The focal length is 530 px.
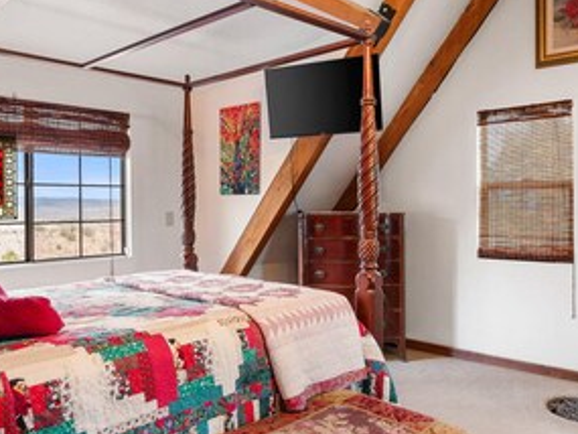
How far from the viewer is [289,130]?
11.9 feet

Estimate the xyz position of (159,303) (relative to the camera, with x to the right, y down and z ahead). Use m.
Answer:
(-0.58, 0.39, 2.43)

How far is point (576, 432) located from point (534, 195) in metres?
1.72

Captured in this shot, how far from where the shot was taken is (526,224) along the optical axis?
3.91 metres

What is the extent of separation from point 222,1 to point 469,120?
2.20 metres

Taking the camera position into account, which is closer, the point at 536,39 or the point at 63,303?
the point at 63,303

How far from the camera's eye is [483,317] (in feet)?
13.5

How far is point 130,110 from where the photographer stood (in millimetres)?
4799

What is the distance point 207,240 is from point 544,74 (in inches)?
124

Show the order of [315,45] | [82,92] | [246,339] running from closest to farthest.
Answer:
[246,339]
[315,45]
[82,92]

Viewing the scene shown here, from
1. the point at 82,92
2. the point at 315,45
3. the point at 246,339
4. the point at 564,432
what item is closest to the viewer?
the point at 246,339

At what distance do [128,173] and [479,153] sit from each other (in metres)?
3.03

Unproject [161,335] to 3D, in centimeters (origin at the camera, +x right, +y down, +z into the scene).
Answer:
(-45, 42, 190)

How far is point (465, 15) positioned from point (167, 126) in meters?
2.78

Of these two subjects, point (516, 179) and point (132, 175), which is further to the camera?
point (132, 175)

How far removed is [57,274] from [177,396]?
295 cm

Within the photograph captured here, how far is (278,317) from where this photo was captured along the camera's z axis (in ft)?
7.39

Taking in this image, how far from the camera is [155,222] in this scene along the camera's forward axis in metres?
4.96

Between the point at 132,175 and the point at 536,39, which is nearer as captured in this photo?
the point at 536,39

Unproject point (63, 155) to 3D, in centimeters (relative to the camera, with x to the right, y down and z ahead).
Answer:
(-188, -52, 456)

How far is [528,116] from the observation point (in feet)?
12.7

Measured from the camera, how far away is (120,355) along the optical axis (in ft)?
5.78

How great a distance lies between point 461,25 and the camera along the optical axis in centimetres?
411
